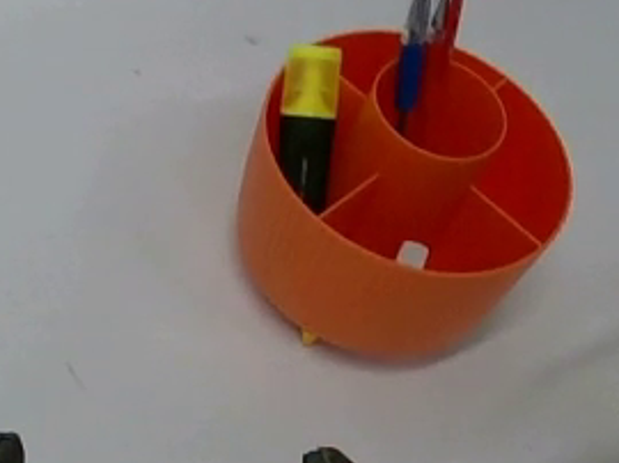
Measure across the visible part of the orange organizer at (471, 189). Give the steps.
Actual size ≈ 16.4 cm
Opposite edges: (280, 312), (496, 68)
Apparent size = √((496 − 280)² + (312 − 68)²) = 326 px
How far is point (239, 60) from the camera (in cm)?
55.7
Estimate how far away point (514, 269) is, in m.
0.392
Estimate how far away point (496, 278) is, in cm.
39.1
